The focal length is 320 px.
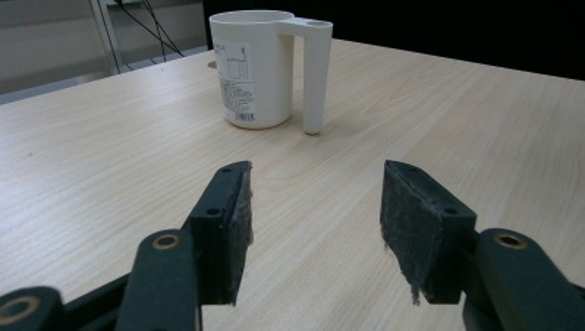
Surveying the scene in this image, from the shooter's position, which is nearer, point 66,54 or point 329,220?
point 329,220

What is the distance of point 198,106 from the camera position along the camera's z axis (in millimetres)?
358

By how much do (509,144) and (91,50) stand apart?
166.8cm

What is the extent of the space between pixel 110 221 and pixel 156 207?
28 millimetres

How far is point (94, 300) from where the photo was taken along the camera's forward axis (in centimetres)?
6.3

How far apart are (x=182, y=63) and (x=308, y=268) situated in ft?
1.401

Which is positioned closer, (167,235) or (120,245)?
(167,235)

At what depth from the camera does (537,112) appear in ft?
1.153

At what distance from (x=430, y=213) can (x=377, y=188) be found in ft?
0.537

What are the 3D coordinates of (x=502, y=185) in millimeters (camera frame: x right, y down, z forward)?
(159, 15, 241)

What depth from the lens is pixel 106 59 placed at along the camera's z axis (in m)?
1.488

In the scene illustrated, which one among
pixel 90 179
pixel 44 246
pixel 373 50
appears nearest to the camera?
pixel 44 246

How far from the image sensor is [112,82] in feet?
1.388

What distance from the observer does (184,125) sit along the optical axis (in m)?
0.319

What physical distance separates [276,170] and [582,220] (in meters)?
0.213

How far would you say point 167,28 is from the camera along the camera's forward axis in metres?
1.607

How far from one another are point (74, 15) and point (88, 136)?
1.404 meters

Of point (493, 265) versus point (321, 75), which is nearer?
point (493, 265)

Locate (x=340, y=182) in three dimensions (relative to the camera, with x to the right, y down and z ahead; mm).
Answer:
(37, 13, 242)

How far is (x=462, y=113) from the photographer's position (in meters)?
0.346

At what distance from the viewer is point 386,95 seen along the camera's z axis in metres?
0.387

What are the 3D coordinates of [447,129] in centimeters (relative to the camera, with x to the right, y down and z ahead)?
(15.5, -3.6, 31.6)

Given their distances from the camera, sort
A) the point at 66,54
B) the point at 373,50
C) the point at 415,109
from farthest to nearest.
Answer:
the point at 66,54 > the point at 373,50 > the point at 415,109
